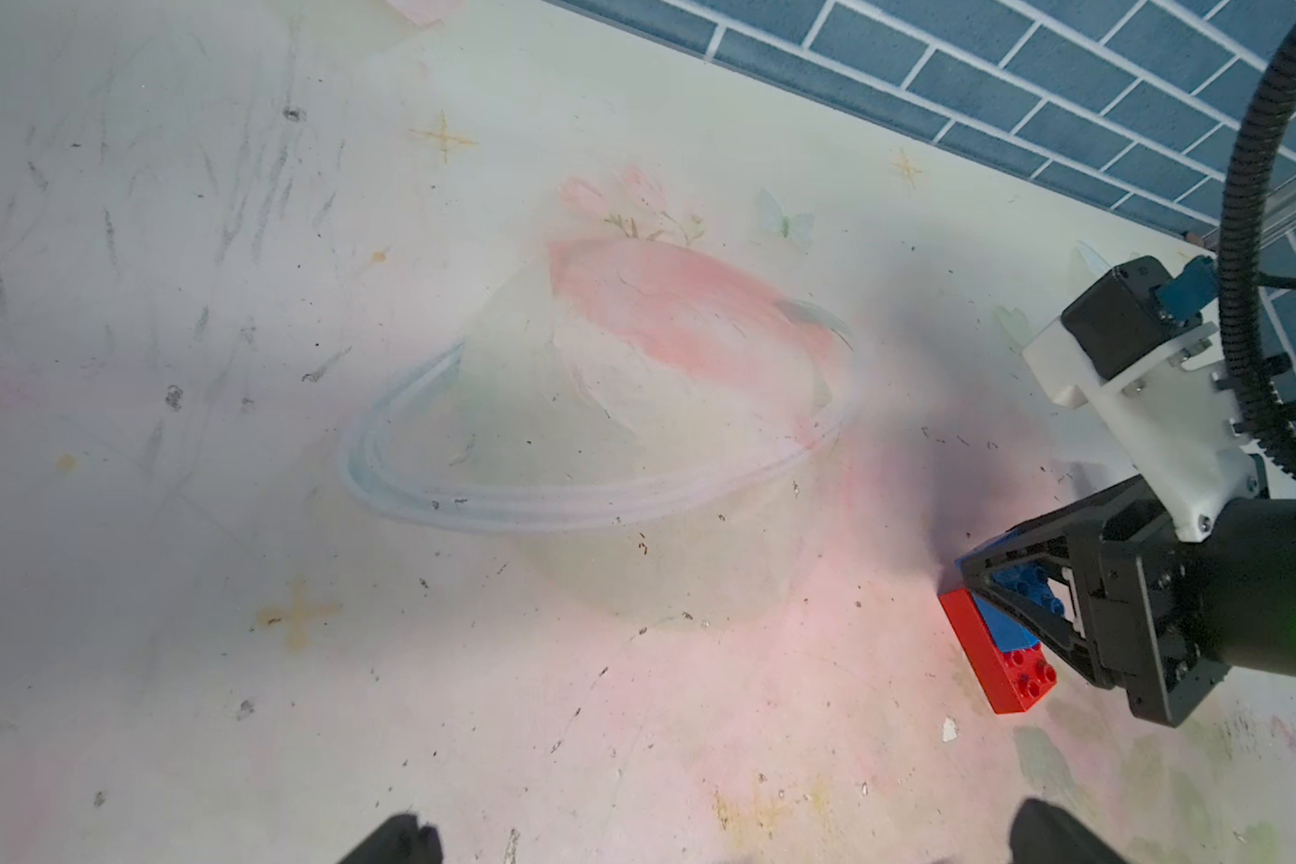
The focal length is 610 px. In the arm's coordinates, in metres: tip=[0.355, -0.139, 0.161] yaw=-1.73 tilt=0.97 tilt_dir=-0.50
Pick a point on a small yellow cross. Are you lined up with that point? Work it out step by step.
Small yellow cross: pixel (300, 614)
Spot straight below the gripper: (540, 792)
Error right in the picture ≈ -0.085 m
Error up in the picture ≈ 0.052 m
Picture right, in the arm's axes = (cos(yaw), sin(yaw)) = (cos(-1.73), sin(-1.73)) = (-0.159, -0.987)
Picture up, in the arm's axes = (-sin(yaw), cos(yaw)) = (0.987, -0.159)
Move = error right · picture right + error up · picture up = -0.085 · (-0.159, -0.987) + 0.052 · (0.987, -0.159) = (0.065, 0.076) m
Goal = tip + move = (0.355, -0.139) + (0.065, 0.076) = (0.420, -0.063) m
Length of the move = √(0.065² + 0.076²) = 0.100 m
Lined up (within 0.02 m)? 0.100 ≥ 0.02, so no
